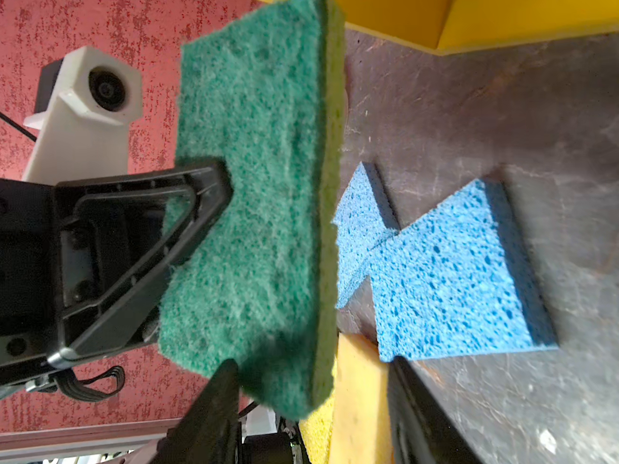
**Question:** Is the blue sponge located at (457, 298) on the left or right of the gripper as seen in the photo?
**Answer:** right

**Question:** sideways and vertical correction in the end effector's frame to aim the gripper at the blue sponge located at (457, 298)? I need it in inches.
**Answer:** right by 3.2 inches, down by 1.4 inches

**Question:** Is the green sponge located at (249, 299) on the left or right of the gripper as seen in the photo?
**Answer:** left

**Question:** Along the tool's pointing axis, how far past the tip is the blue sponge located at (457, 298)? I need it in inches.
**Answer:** approximately 2.5 inches

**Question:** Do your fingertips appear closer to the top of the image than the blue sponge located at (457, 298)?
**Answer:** no

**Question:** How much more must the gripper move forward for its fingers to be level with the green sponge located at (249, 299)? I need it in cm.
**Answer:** approximately 1.0 centimeters

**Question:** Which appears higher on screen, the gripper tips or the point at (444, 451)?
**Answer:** the gripper tips

